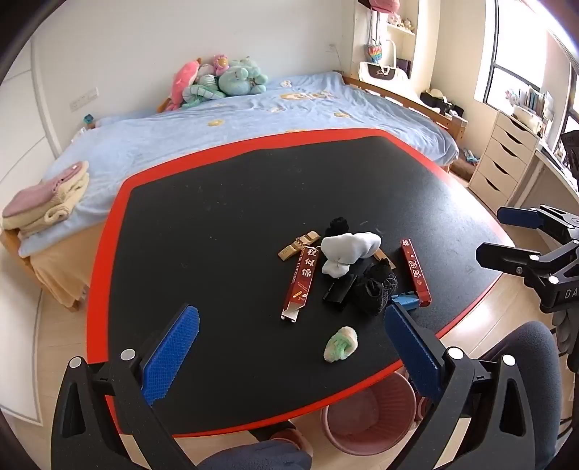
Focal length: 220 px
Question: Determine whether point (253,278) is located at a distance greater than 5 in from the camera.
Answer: Yes.

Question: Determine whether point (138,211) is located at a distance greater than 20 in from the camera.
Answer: No.

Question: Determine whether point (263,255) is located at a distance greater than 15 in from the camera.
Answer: No.

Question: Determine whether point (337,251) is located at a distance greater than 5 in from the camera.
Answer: Yes.

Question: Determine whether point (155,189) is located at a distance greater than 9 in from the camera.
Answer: Yes.

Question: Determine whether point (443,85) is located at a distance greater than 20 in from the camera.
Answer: Yes.

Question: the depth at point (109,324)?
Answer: ~7.7 in.

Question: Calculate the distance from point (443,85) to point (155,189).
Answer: ~98.0 in.

